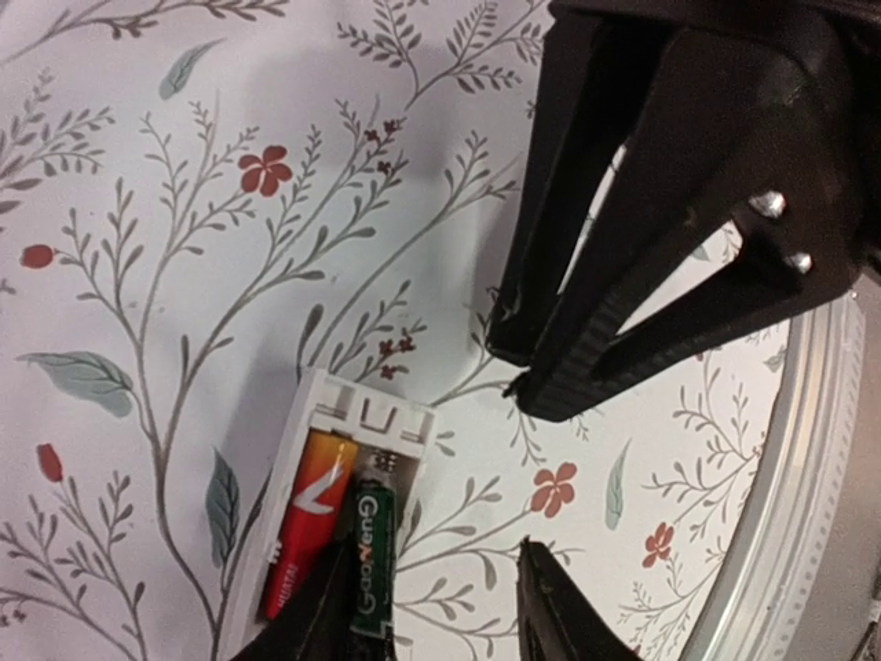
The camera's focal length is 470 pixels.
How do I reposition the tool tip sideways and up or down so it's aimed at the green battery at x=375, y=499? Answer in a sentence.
Lining the jaws up with the green battery at x=375, y=499 requires a translation of 0.5 inches to the left and 0.7 inches up.

